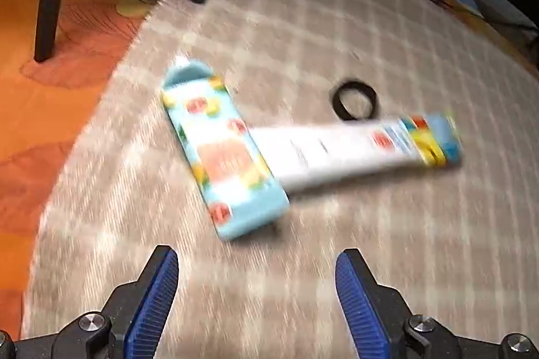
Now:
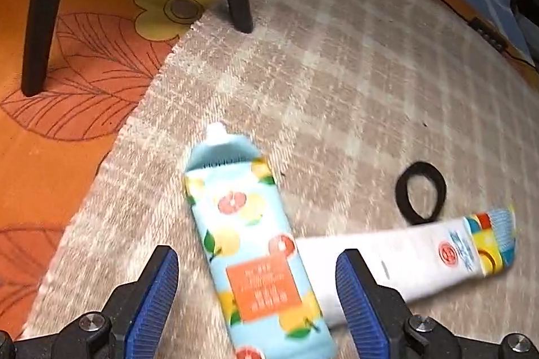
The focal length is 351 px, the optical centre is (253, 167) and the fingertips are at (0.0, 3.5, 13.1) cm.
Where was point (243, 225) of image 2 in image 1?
[206, 118]
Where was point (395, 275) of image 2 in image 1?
[334, 152]
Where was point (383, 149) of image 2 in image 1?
[318, 74]
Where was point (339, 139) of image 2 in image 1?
[281, 68]
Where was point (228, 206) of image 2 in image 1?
[194, 109]
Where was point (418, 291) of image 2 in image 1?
[358, 165]
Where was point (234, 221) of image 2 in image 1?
[199, 117]
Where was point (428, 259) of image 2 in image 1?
[364, 144]
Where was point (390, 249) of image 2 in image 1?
[330, 139]
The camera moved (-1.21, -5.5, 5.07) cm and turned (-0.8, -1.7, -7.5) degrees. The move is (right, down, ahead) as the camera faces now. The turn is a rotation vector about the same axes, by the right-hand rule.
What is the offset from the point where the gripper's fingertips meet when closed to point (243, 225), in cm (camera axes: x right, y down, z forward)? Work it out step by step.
Match in image 1: (206, 118)
Lens distortion: small
Without the rotation = (206, 118) rotated by (0.8, 1.7, 7.5) degrees = (224, 108)
Parallax in y = 108 - 225 = -117 px
Pixels from centre = 108 - 167 = -59 px
Depth = (focal length * move down - pixels from centre * move ahead) / parallax = (351 * (-5.5) - (-59) * 5.07) / (-117) = (-1930.5 - (-299.13)) / (-117) = -1631.37 / (-117) = 13.9 cm
Right of the camera = (x - centre x) * depth / focal length = (243 - 253) * 13.9 / 351 = -0.4 cm
Down from the camera = (y - centre y) * depth / focal length = (225 - 167) * 13.9 / 351 = 2.3 cm
Offset = (right, down, depth) - fingertips = (-0.4, 2.3, 13.9) - (0.0, 3.5, 13.1) = (-0.4, -1.2, 0.8) cm
Would the fingertips close on that exact spot? maybe
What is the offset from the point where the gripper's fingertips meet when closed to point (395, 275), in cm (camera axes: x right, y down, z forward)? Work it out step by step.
Match in image 1: (334, 152)
Lens distortion: too large to triangulate
Depth by eye ≈ 14.9 cm
Right of the camera ≈ 6.6 cm
Down from the camera ≈ 5.1 cm
Offset = (right, down, depth) - fingertips = (6.6, 5.1, 14.9) - (0.0, 3.5, 13.1) = (6.6, 1.6, 1.8) cm
Would the fingertips close on that exact spot? no
